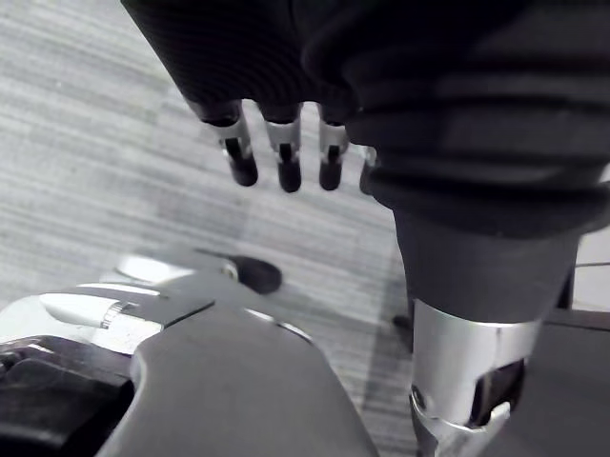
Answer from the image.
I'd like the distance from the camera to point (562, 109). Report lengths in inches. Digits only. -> 1.7
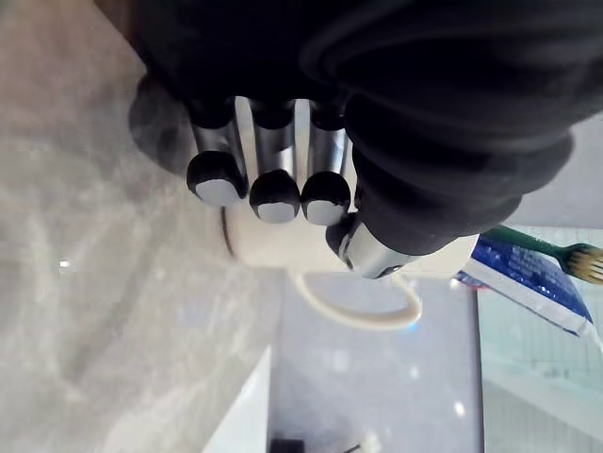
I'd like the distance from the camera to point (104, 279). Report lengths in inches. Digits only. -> 2.8
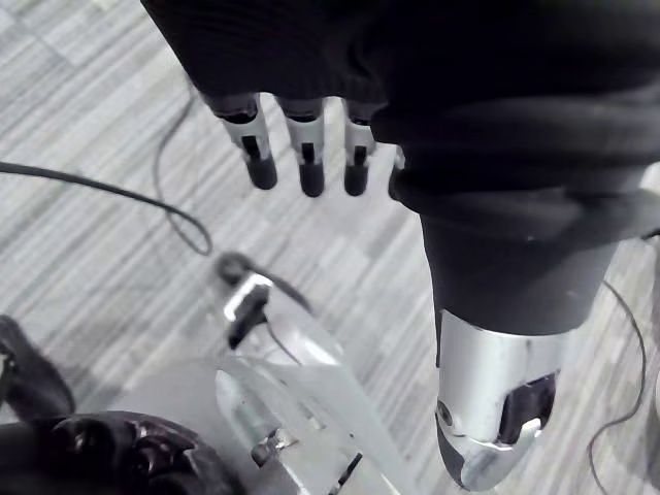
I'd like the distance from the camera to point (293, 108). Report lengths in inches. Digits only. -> 5.9
